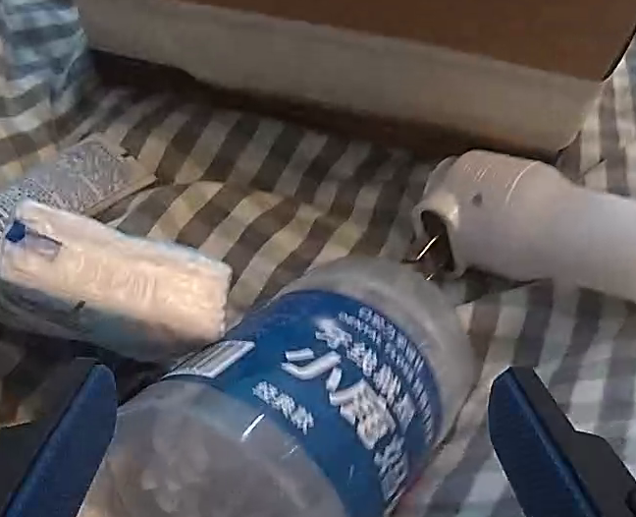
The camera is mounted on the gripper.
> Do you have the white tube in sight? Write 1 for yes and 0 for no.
1
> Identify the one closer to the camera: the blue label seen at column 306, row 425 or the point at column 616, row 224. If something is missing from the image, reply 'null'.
The blue label seen at column 306, row 425.
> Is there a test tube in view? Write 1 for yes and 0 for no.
0
